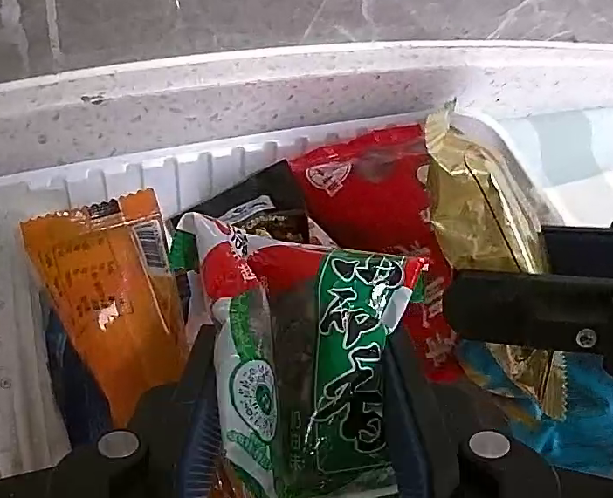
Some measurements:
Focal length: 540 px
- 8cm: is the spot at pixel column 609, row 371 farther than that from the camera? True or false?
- True
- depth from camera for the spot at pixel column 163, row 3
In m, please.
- Approx. 0.177m
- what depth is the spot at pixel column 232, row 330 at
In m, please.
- Approx. 0.113m
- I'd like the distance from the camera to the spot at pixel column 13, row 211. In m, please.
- Approx. 0.177m
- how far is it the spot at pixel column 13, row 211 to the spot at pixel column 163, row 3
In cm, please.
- Approx. 9.4cm
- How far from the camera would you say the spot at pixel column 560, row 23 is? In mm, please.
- Approx. 267mm
